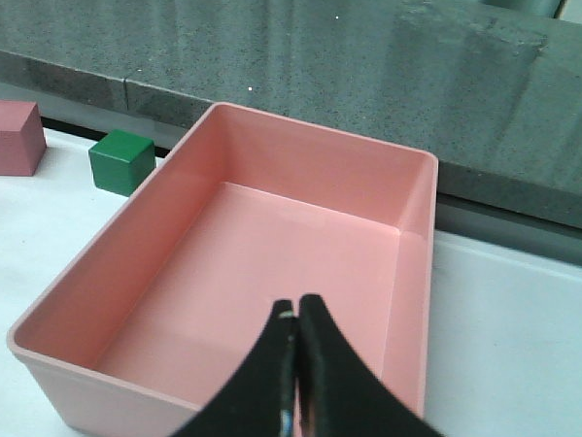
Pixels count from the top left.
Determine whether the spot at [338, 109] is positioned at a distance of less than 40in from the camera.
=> yep
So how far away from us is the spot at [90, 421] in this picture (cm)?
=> Around 32.2cm.
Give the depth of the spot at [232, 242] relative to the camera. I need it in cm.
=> About 48.7cm.
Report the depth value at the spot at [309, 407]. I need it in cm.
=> Its depth is about 8.9cm.
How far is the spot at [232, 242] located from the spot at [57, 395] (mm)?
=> About 219mm apart.
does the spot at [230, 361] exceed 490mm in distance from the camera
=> nope
